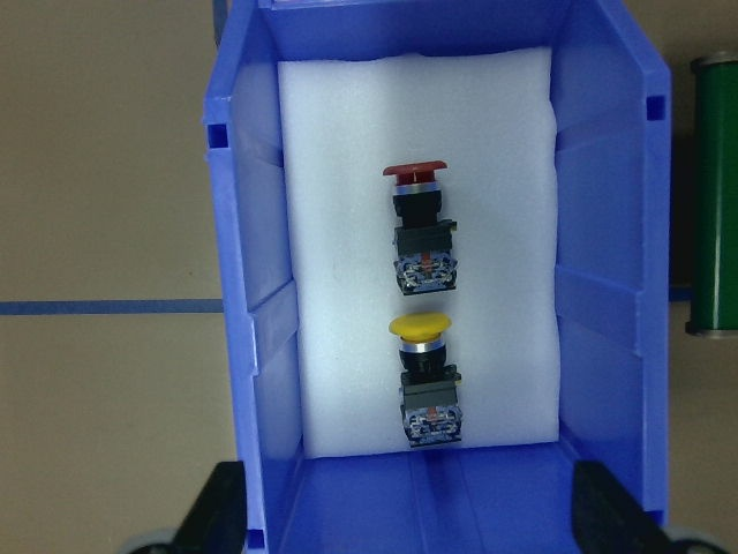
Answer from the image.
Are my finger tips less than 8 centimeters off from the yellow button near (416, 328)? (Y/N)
N
